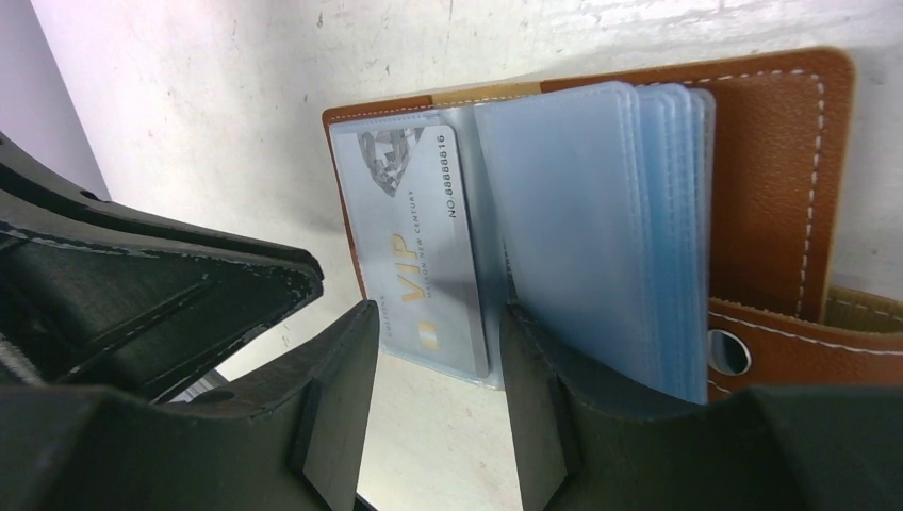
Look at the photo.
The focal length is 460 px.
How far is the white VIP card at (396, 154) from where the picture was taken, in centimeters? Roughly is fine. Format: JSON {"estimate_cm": 15}
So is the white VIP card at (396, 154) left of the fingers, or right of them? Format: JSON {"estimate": "left"}
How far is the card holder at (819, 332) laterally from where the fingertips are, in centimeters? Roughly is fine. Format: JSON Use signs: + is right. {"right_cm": 8}
